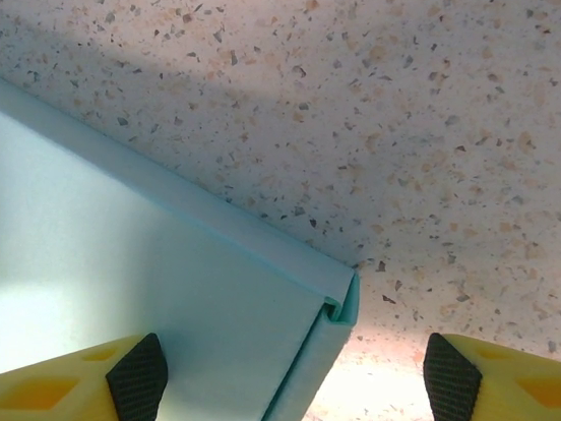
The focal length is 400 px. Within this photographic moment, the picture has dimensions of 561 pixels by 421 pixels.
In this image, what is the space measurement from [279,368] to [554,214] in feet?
0.27

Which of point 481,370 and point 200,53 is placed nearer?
point 481,370

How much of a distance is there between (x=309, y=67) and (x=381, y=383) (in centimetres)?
9.9

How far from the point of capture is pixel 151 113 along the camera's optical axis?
0.439ft

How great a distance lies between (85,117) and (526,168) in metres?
0.14

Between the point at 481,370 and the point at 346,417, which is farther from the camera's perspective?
the point at 346,417

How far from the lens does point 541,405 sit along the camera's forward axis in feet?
0.20

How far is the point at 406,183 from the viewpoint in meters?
0.11

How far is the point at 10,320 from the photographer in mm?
106

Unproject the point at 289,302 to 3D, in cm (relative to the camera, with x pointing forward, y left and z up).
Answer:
(8.7, -0.2, -2.0)

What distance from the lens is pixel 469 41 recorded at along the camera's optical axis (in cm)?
10.6

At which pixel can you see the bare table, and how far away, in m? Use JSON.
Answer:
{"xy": [448, 111], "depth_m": 0.109}

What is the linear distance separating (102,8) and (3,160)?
0.07 meters

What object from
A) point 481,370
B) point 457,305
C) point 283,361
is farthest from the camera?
point 457,305

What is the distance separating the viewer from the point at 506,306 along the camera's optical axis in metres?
0.11

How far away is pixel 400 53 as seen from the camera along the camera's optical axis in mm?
111

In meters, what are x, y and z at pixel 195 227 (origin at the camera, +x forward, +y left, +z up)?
(0.090, 0.019, -0.004)

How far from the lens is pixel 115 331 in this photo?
9.9cm
